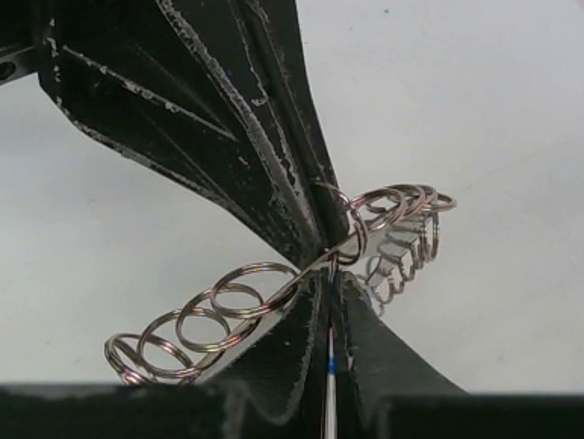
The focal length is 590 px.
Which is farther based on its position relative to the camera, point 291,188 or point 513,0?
point 513,0

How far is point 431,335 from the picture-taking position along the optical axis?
43.2 cm

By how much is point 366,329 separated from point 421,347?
34.2 centimetres

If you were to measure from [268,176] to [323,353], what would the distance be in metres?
0.056

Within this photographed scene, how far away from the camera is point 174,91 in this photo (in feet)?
0.472

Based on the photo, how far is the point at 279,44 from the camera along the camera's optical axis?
13.5 cm

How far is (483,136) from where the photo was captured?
0.547 metres

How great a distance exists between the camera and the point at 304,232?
0.475ft

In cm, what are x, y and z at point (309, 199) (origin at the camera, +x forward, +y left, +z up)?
(14.4, -0.4, 0.5)

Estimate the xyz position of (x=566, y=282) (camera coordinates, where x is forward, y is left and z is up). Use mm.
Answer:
(480, -230, -53)

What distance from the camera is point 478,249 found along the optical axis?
48.0 centimetres

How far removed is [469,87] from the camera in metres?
0.579

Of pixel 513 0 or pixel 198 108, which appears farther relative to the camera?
pixel 513 0

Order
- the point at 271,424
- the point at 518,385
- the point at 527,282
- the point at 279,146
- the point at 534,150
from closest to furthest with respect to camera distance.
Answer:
1. the point at 271,424
2. the point at 279,146
3. the point at 518,385
4. the point at 527,282
5. the point at 534,150

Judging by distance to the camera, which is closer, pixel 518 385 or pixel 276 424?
pixel 276 424

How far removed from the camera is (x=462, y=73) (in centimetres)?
58.7

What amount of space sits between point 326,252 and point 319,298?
3.0cm

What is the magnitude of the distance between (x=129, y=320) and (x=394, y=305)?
0.188 metres

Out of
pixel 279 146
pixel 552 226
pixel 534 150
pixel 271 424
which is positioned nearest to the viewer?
pixel 271 424

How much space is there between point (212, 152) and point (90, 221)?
305mm

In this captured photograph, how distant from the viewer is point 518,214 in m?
0.507

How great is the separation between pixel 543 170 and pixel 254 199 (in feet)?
1.526

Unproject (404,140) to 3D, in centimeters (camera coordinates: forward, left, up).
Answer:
(52.6, -10.1, 7.1)
